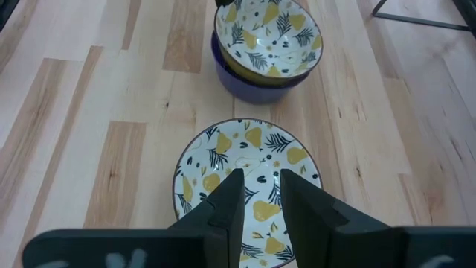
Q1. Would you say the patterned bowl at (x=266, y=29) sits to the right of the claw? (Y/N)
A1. Y

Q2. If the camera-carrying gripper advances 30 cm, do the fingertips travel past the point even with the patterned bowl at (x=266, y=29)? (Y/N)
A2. Y

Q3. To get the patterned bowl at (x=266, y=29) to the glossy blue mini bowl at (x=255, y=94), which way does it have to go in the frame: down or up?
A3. down

